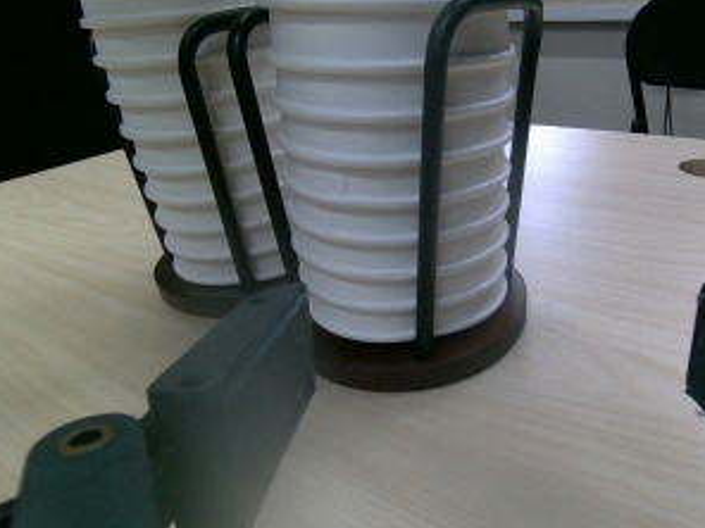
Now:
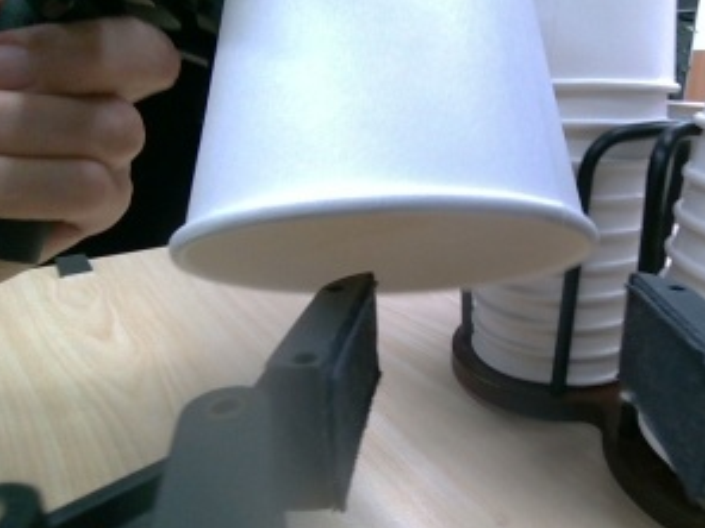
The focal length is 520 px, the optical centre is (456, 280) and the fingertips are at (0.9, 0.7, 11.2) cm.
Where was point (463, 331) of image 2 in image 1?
[165, 257]
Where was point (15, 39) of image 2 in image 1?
out of view
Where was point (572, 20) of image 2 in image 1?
out of view
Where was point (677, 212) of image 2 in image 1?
[273, 98]
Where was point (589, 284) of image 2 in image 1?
[236, 181]
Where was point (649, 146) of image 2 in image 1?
[227, 33]
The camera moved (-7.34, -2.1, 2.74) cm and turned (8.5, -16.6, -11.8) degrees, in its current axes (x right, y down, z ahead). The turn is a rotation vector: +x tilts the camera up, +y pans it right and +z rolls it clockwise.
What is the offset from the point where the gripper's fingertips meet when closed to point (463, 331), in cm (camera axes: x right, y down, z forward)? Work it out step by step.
Same point in image 1: (165, 257)
Lens distortion: small
Corrected for the turn = (165, 257) rotated by (-8.5, 16.6, 11.8) degrees = (341, 294)
Disparity in x = 341 - 463 = -122 px
Pixels from centre = 341 - 456 = -115 px
Depth = (focal length * move right - pixels from centre * move ahead) / disparity = (520 * (-7.34) - (-115) * 2.74) / (-122) = (-3816.8 - (-315.1)) / (-122) = -3501.7 / (-122) = 28.7 cm
Right of the camera = (x - centre x) * depth / focal length = (463 - 456) * 28.7 / 520 = 0.4 cm
Down from the camera = (y - centre y) * depth / focal length = (331 - 280) * 28.7 / 520 = 2.8 cm
Offset = (right, down, depth) - fingertips = (0.4, 2.8, 28.7) - (0.9, 0.7, 11.2) = (-0.5, 2.1, 17.5) cm
Would the fingertips close on that exact spot? no
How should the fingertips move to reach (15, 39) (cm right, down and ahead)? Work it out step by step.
Same point in image 1: out of view, so can't triangulate
Depth by eye ~ 12.3 cm
Right of the camera = (x - centre x) * depth / focal length = (15 - 456) * 12.3 / 520 = -10.4 cm
Down from the camera = (y - centre y) * depth / focal length = (39 - 280) * 12.3 / 520 = -5.7 cm
Offset = (right, down, depth) - fingertips = (-10.4, -5.7, 12.3) - (0.9, 0.7, 11.2) = (-11.3, -6.4, 1.1) cm
Would the fingertips close on that exact spot? no
